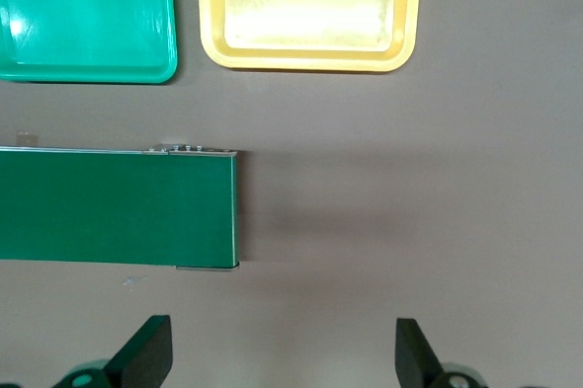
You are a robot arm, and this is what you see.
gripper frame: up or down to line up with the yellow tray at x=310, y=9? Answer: Up.
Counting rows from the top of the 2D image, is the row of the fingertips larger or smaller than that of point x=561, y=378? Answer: Smaller.
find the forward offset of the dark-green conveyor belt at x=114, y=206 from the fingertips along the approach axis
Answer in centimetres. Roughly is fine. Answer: 33 centimetres.
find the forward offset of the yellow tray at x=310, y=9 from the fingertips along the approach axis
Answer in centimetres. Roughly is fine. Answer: 35 centimetres.
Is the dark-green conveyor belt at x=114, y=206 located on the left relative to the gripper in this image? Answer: Yes.
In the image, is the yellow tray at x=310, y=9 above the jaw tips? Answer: Yes.
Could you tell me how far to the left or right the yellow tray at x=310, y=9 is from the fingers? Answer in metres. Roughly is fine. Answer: 0.01 metres right.
